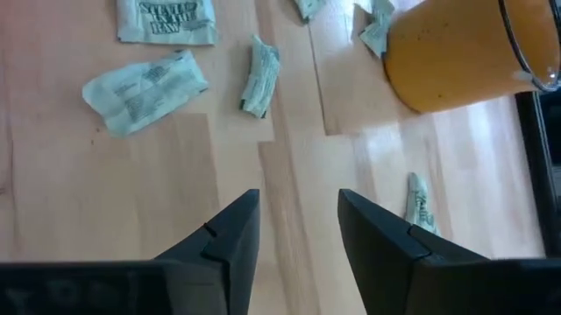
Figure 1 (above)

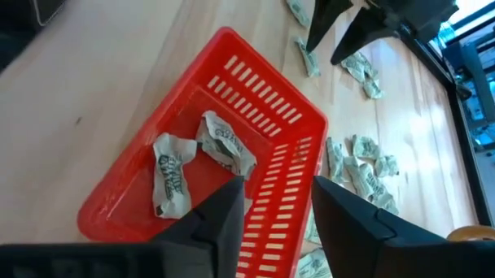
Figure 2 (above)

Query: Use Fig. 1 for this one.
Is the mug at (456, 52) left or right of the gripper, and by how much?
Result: 4.6 inches right.
